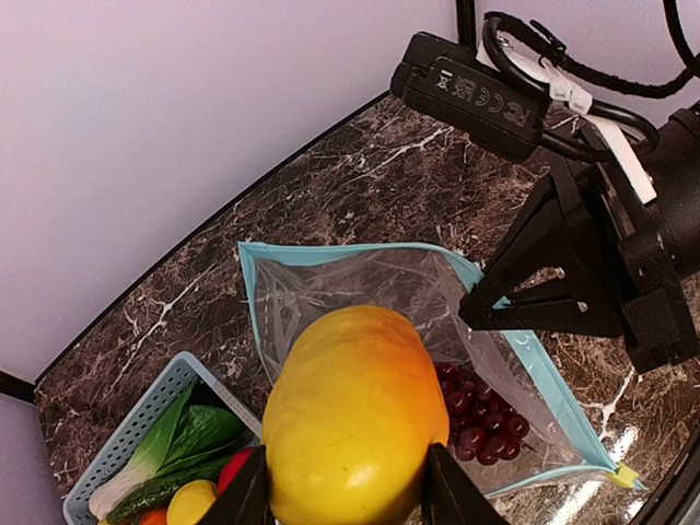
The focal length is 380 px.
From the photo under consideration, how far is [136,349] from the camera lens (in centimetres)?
50.5

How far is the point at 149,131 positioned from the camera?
1.525ft

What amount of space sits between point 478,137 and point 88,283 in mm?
634

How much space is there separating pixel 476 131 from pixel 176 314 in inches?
20.13

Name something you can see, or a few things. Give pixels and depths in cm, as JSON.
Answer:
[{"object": "purple grapes", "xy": [481, 421], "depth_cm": 28.4}, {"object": "yellow-orange fruit", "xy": [345, 421], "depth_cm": 8.1}]

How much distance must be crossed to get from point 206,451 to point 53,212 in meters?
0.395

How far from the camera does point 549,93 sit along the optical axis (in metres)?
0.095

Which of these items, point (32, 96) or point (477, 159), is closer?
point (32, 96)

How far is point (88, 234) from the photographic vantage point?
0.489m

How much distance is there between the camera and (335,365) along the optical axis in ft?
0.319

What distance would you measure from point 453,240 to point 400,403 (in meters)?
0.409

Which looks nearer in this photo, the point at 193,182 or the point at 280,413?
the point at 280,413

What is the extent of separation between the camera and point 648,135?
9.8 cm

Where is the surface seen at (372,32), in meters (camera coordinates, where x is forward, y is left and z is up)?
(0.582, -0.056, 0.413)

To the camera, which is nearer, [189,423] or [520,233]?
[520,233]

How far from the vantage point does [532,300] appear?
16.1 cm

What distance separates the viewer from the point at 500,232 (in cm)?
45.7

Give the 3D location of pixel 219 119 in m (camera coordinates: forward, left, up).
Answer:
(0.524, 0.186, 0.220)
